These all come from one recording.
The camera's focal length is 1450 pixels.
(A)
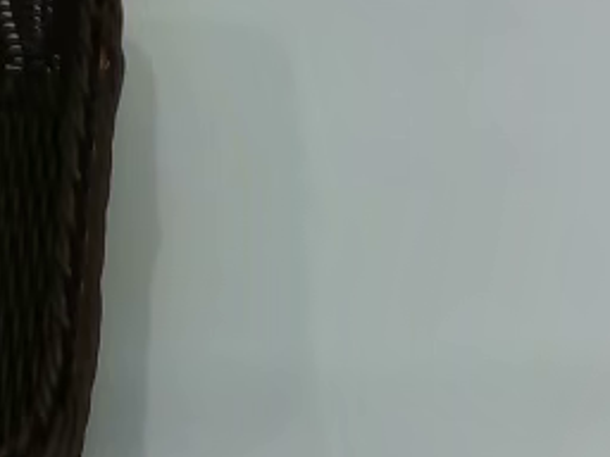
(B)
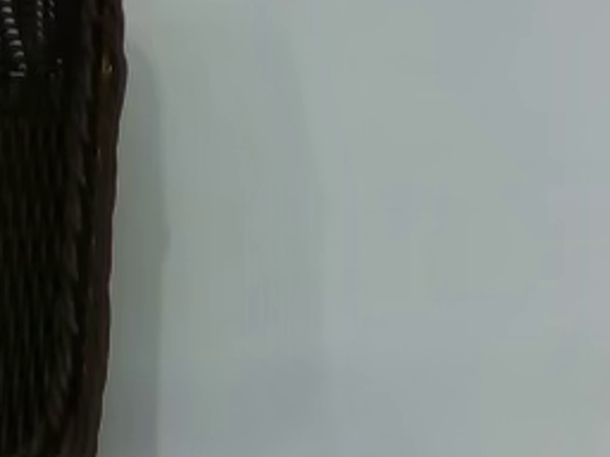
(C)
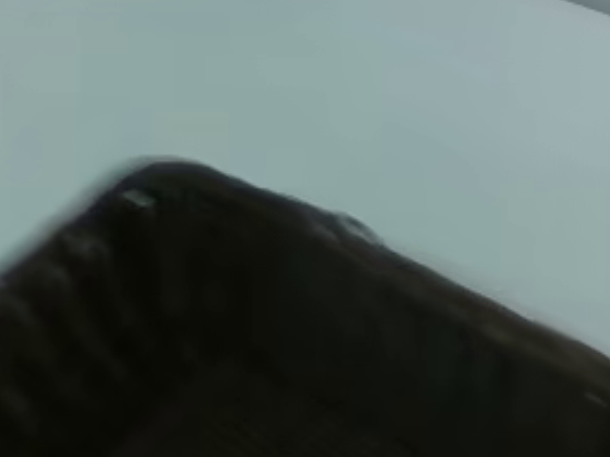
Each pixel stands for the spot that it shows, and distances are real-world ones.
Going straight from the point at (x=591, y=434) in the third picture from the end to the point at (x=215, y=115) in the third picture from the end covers 8 inches.
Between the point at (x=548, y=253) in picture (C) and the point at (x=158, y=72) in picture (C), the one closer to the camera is the point at (x=548, y=253) in picture (C).
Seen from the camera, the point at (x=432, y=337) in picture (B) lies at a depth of 21 inches.
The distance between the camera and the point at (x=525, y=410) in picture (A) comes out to 20 inches.
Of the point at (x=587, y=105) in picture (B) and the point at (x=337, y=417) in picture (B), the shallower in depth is the point at (x=337, y=417) in picture (B).
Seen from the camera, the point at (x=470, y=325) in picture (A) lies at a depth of 21 inches.
